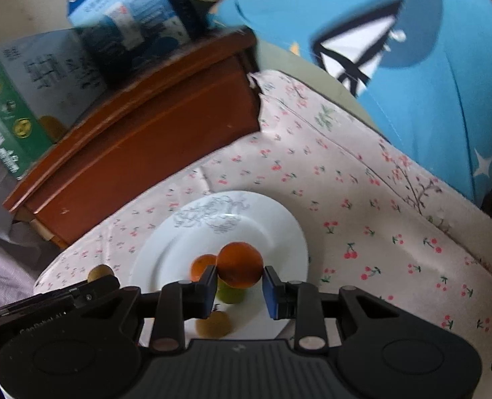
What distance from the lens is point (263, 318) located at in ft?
0.62

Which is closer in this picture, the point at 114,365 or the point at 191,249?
the point at 114,365

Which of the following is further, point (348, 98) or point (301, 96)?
point (301, 96)

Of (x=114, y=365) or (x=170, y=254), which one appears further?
(x=170, y=254)

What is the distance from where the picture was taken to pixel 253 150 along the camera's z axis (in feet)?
1.19

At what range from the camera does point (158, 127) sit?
0.34 m

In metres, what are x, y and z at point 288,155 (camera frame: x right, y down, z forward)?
(0.057, -0.061, 0.331)

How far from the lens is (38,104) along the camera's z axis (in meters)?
0.25

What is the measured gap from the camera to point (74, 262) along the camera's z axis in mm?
361

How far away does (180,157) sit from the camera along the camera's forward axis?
1.246 feet

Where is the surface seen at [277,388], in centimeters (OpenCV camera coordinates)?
(0.7, 3.9, 4.0)

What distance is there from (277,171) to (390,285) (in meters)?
0.20

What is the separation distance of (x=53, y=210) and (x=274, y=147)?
387 millimetres

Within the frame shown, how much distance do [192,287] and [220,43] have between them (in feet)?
0.99

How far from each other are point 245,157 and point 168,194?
0.13m

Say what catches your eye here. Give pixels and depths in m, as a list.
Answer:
- orange [240,264]: 0.138 m

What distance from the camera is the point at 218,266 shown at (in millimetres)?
142

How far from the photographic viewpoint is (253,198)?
28.4cm
